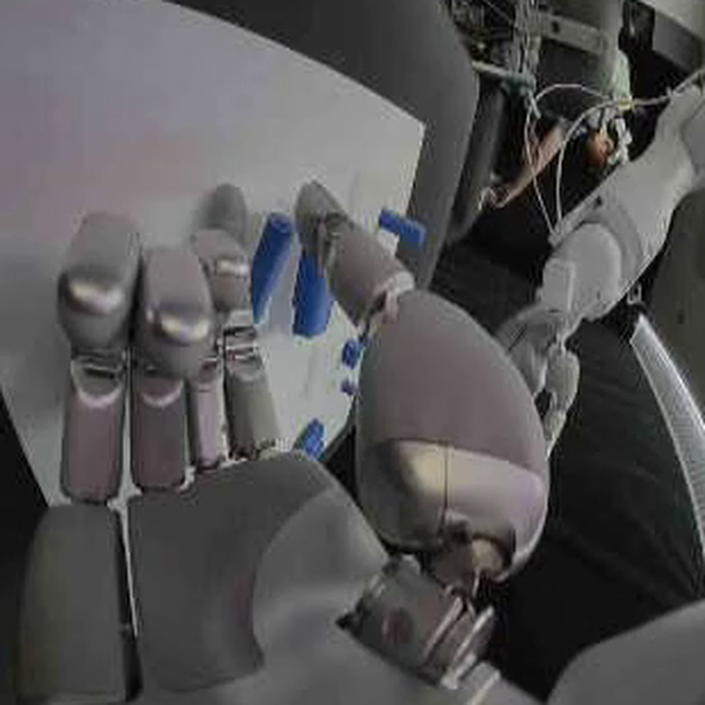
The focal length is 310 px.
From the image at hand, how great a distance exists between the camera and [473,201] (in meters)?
1.50

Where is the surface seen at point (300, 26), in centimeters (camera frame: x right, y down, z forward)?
(-1.9, -12.7, 11.2)

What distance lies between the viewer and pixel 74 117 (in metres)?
0.05

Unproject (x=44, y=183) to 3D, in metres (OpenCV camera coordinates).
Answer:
(-0.087, -0.035, 0.051)

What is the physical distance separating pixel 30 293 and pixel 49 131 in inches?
1.67

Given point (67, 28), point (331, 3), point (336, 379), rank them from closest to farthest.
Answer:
point (67, 28) < point (331, 3) < point (336, 379)

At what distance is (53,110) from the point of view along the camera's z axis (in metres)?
0.04

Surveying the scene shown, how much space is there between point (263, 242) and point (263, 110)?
0.05 meters

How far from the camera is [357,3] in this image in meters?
0.14

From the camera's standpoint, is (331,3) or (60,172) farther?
(331,3)

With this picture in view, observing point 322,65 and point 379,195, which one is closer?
point 322,65

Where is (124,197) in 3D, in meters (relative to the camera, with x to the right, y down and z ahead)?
(-0.076, -0.040, 0.077)

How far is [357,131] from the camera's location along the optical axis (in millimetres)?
187

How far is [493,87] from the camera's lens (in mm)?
1150

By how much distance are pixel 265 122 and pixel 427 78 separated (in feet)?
0.83

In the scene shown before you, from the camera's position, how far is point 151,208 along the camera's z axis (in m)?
0.09

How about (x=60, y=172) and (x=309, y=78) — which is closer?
(x=60, y=172)

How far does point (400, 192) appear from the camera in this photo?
31.1 cm

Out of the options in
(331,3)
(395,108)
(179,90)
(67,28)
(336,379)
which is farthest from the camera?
(336,379)

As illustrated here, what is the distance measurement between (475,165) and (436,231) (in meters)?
1.04

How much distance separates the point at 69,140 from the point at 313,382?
0.26 meters

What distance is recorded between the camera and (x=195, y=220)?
0.354 feet

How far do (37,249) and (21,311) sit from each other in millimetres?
18
